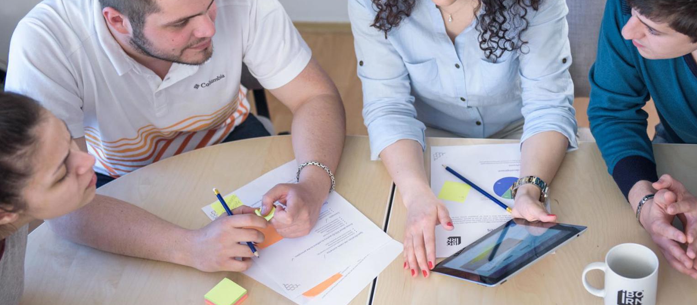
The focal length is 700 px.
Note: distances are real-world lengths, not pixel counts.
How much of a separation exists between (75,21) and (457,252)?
0.93 metres

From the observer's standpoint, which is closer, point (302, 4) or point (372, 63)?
point (372, 63)

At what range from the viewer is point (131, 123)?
166 cm

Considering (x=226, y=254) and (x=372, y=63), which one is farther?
(x=372, y=63)

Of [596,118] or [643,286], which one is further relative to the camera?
[596,118]

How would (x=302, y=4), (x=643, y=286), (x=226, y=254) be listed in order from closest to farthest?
1. (x=643, y=286)
2. (x=226, y=254)
3. (x=302, y=4)

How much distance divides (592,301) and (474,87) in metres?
0.67

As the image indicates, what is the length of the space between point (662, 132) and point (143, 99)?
1.30 metres

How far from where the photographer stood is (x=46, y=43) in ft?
4.73

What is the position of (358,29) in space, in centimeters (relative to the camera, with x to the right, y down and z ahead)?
(2, -28, 162)

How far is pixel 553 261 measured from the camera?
48.0 inches

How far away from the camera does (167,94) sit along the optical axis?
5.37ft

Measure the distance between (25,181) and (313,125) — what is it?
2.24ft

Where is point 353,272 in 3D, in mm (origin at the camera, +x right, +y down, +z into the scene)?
(9, 212, 1235)

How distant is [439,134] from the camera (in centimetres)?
186

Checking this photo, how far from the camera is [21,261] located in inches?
47.4

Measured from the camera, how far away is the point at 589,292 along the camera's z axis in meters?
1.14

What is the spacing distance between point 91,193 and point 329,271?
1.38ft

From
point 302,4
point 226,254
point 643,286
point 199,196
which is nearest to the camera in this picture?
point 643,286

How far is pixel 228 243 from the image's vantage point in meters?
1.25

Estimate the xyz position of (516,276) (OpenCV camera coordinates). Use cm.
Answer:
(29, 21, 120)

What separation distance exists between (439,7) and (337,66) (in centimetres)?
191

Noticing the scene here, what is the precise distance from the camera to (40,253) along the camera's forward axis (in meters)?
1.35
